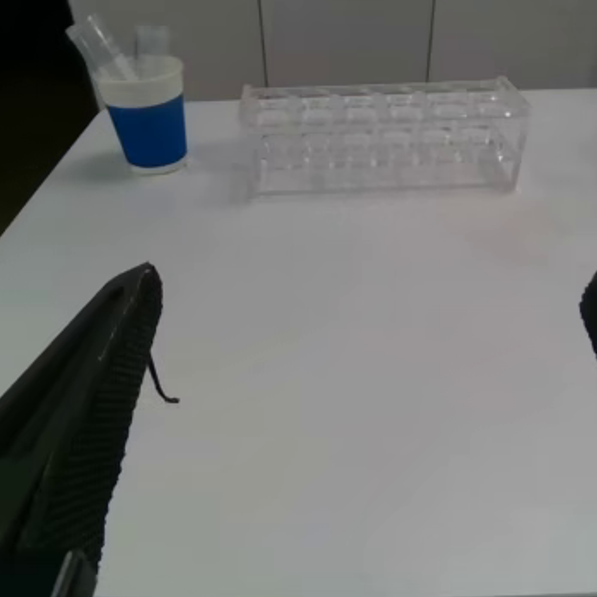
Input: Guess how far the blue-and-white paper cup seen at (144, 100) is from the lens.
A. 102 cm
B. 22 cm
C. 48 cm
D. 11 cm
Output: C.
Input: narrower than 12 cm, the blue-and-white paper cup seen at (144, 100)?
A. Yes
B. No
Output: A.
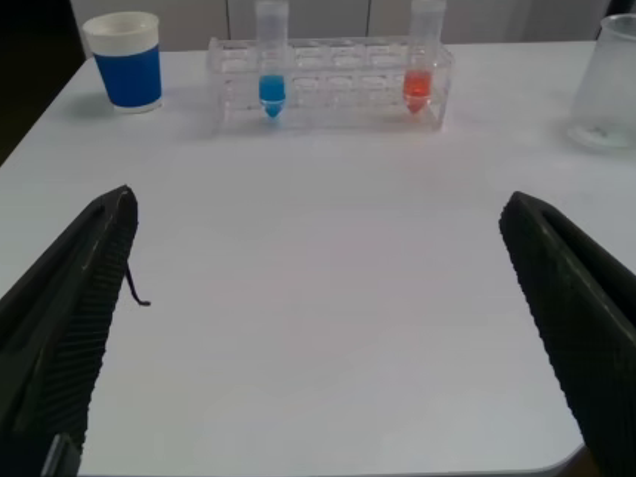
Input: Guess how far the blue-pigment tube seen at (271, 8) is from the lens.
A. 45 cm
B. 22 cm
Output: A.
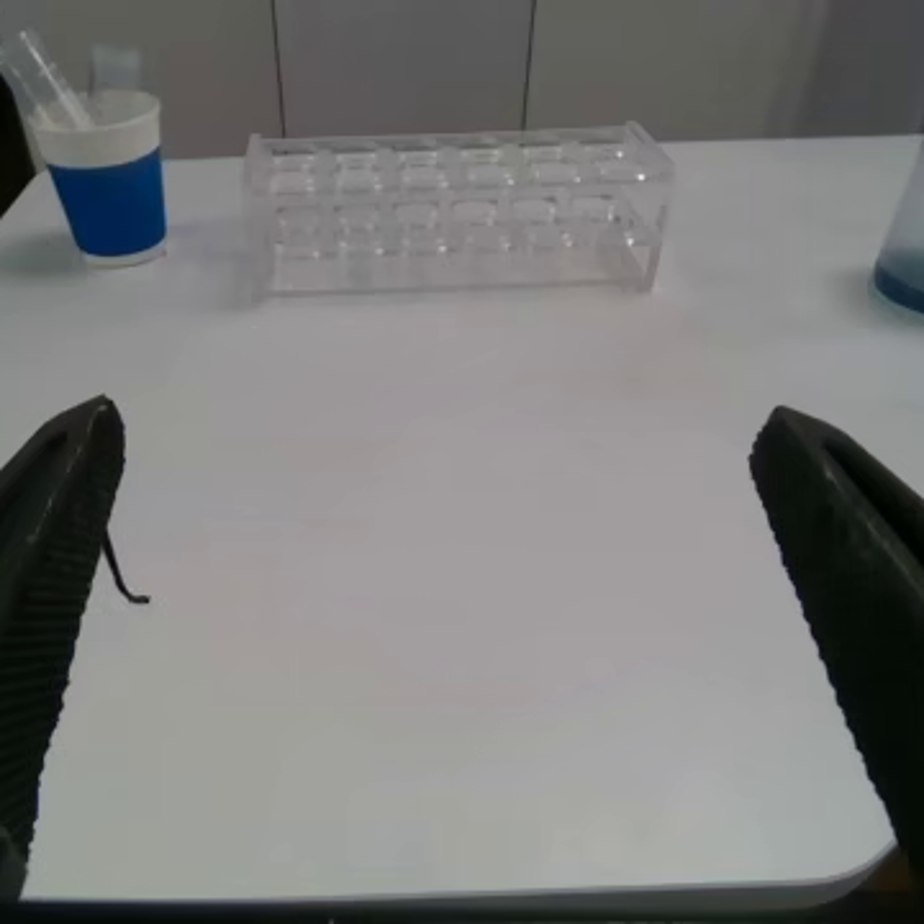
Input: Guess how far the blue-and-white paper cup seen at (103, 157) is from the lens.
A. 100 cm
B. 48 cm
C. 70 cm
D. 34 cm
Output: B.
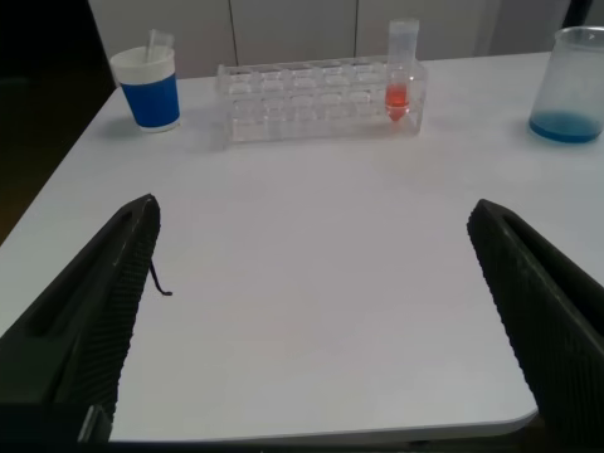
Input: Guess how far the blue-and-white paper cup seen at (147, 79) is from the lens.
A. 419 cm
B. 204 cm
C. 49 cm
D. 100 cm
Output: C.
